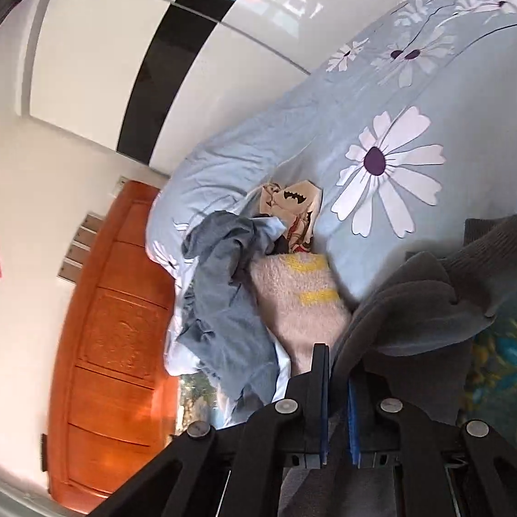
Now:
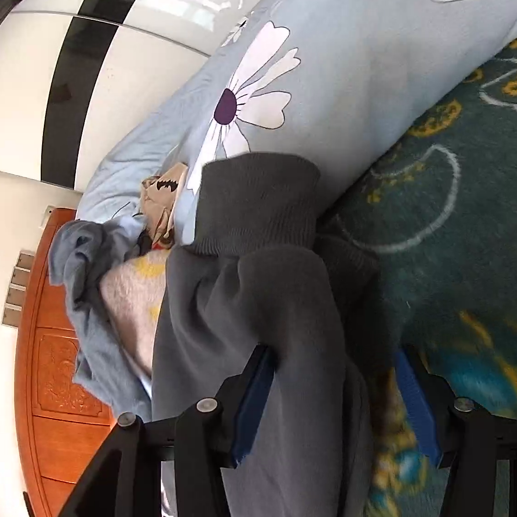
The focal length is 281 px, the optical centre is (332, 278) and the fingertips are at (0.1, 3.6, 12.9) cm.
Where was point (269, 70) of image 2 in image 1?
[416, 150]
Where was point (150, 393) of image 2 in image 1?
[281, 356]
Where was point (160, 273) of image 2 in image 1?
[312, 270]
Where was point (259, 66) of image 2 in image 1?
[406, 141]
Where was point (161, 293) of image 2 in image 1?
[316, 285]
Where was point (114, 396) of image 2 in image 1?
[242, 354]
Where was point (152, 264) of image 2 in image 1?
[303, 262]
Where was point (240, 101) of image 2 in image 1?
[390, 163]
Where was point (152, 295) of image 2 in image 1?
[302, 285]
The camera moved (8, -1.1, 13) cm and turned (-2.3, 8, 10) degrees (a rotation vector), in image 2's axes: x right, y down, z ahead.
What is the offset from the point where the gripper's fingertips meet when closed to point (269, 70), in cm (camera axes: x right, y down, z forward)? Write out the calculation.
Same point in image 1: (416, 150)
Lens distortion: too large to triangulate
Estimated depth ≈ 15.1 cm
Right of the camera ≈ -4.3 cm
Down from the camera ≈ -14.4 cm
Offset = (right, down, depth) - fingertips = (-4.3, -14.4, 15.1) - (0.1, 3.6, 12.9) = (-4.4, -18.0, 2.2) cm
If I closed now, would that point be between the fingertips? no
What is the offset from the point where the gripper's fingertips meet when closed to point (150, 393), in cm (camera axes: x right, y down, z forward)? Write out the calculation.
Same point in image 1: (281, 356)
Lens distortion: too large to triangulate
Estimated depth ≈ 21.1 cm
Right of the camera ≈ -17.5 cm
Down from the camera ≈ 11.0 cm
Offset = (right, down, depth) - fingertips = (-17.5, 11.0, 21.1) - (0.1, 3.6, 12.9) = (-17.6, 7.4, 8.2) cm
If I closed now, would that point be between the fingertips? no
